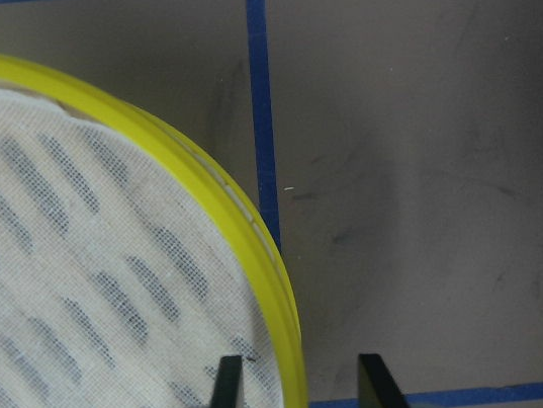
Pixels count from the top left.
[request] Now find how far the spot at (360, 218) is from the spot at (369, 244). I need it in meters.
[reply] 0.015m
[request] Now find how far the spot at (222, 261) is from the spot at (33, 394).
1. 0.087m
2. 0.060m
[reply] 1
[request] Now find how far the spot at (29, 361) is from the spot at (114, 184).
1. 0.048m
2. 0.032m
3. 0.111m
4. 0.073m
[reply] 4
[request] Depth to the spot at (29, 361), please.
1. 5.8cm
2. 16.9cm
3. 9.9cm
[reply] 2
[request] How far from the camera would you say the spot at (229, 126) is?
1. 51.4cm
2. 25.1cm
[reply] 2
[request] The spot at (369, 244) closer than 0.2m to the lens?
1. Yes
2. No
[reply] 2
